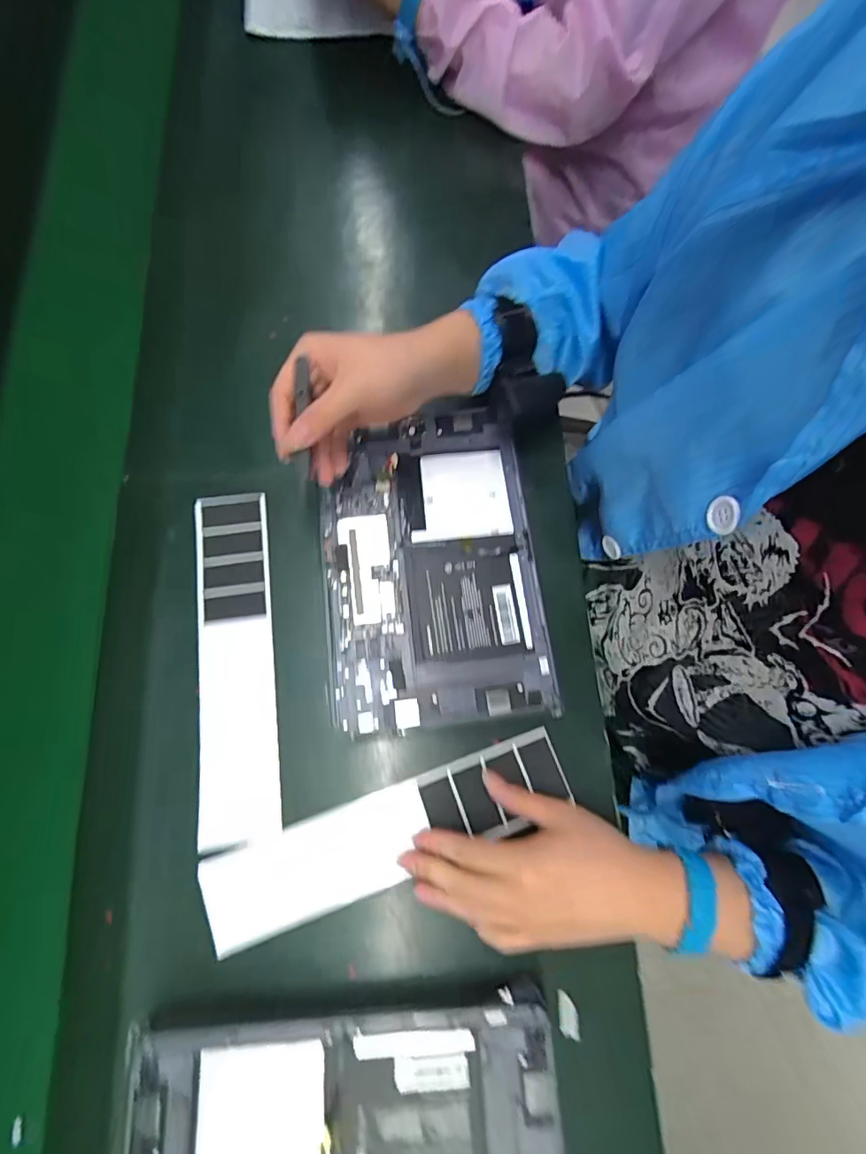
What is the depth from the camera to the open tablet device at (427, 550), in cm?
39.9
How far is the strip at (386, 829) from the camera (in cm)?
36.4
